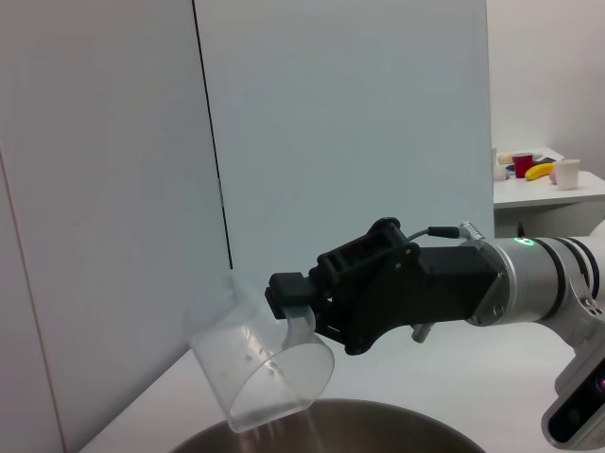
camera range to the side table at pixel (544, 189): 178.8 cm
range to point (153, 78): 71.4 cm
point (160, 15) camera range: 73.4 cm
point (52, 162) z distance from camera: 54.6 cm
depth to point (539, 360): 62.6 cm
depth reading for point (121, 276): 64.2 cm
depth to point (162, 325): 71.8 cm
